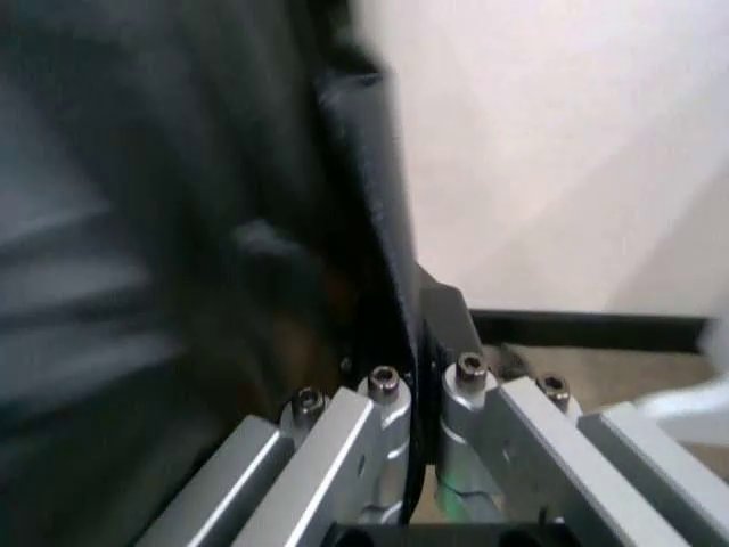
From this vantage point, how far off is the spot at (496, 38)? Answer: Along the camera's viewing axis, the spot at (496, 38) is 36.8 cm out.
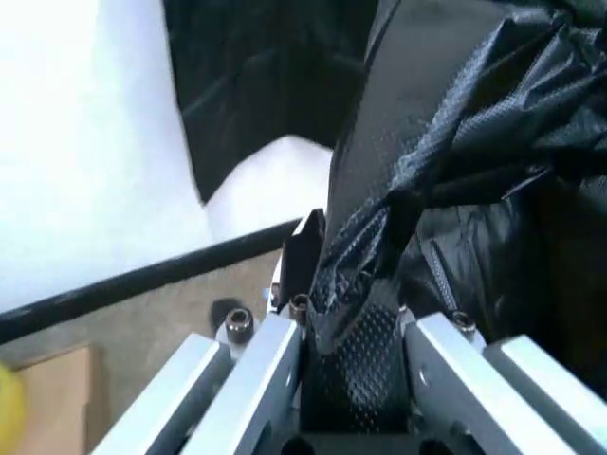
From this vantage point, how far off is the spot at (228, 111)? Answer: Along the camera's viewing axis, the spot at (228, 111) is 40.6 cm out.
